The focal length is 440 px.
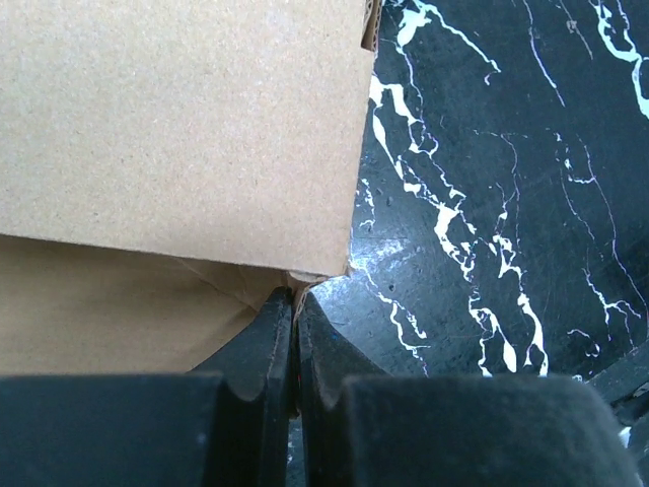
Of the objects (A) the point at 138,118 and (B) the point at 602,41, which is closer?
(A) the point at 138,118

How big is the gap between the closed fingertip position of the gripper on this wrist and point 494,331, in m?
0.107

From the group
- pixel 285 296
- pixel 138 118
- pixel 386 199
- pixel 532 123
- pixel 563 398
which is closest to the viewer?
pixel 563 398

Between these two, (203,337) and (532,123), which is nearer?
(203,337)

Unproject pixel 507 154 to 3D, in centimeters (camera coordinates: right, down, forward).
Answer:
(8.4, -4.1, 20.6)

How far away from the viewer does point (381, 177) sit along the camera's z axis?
0.186 m

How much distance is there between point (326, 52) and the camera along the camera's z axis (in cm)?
11.3

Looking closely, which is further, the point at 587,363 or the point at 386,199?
the point at 587,363

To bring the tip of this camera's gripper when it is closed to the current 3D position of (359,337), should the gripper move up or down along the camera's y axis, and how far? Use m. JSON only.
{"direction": "down", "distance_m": 0.020}

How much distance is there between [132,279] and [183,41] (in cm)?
8.5

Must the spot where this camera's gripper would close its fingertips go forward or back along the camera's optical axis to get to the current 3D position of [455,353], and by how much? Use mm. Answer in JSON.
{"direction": "forward", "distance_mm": 50}

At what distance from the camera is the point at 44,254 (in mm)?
142

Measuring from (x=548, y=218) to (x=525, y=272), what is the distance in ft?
0.093

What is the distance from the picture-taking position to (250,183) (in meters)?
0.107

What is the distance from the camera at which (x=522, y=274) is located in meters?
0.209

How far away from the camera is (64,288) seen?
0.472 feet

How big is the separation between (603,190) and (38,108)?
0.241 meters

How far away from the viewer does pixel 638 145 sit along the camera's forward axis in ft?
0.758

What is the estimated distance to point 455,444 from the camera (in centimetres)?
3.1

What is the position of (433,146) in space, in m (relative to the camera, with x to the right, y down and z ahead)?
(0.047, -0.042, 0.194)

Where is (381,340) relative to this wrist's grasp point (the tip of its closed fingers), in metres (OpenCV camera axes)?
(0.034, 0.022, 0.038)

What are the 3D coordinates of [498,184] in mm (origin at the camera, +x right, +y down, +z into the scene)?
(79, -27, 205)

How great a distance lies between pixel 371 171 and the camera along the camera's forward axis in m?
0.185

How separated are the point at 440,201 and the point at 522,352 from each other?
0.083 m

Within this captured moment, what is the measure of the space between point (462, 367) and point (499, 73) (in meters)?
0.135

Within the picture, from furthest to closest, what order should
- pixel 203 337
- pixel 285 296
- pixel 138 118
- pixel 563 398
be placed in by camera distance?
1. pixel 203 337
2. pixel 285 296
3. pixel 138 118
4. pixel 563 398

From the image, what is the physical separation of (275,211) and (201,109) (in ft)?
0.099
